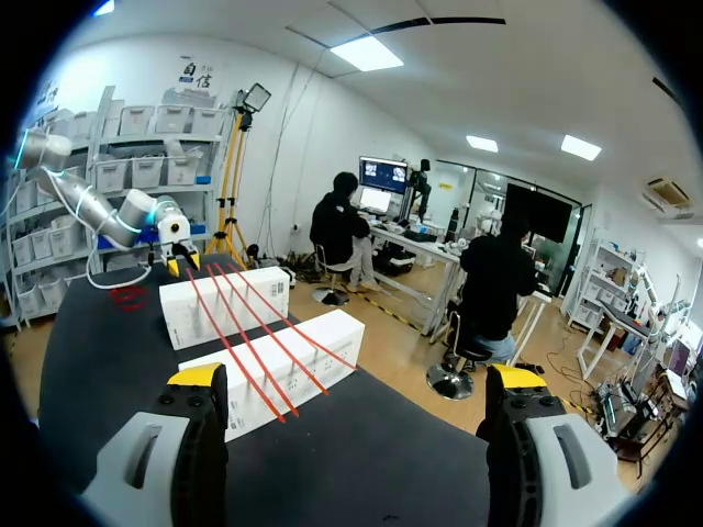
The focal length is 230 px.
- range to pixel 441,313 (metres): 2.02
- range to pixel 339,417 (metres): 0.30
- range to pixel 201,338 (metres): 0.36
